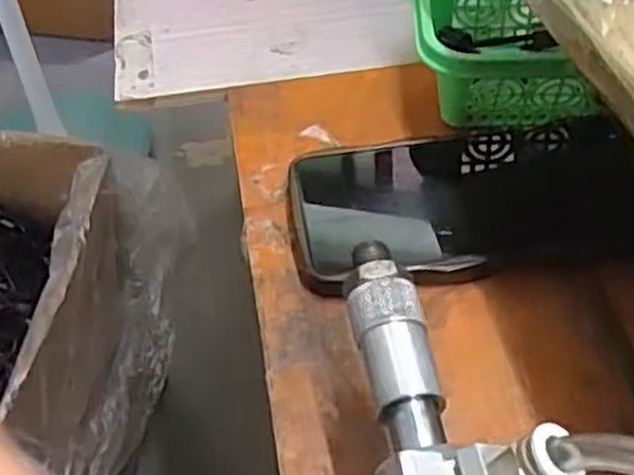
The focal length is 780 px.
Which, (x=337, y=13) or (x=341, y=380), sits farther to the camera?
(x=337, y=13)

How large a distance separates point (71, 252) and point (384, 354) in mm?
519

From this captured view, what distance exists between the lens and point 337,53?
455mm

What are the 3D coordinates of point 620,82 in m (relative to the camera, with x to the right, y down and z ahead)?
(0.092, -0.047, 0.239)

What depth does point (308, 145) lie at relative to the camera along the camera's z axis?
0.405m

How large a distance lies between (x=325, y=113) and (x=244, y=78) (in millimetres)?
57

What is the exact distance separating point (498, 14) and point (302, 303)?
206mm

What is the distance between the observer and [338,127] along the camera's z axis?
1.372 feet

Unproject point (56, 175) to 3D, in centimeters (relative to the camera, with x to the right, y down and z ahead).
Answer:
(-27.7, -6.6, 81.3)

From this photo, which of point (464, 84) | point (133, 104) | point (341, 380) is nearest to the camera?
point (341, 380)

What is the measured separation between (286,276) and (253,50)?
0.167m

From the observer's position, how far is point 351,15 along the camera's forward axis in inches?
18.79

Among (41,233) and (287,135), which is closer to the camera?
(287,135)

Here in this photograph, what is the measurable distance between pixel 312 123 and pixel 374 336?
0.617 ft

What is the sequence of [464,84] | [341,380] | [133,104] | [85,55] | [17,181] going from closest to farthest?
[341,380] → [464,84] → [133,104] → [17,181] → [85,55]

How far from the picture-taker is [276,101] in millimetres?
429

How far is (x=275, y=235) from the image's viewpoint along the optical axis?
369mm

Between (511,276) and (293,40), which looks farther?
(293,40)

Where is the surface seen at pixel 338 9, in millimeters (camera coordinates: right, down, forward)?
(14, -144, 481)

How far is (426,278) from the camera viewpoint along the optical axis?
346 millimetres

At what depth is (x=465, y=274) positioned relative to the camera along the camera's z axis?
346 millimetres

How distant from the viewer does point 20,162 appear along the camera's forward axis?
31.89 inches

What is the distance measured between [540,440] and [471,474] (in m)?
0.023
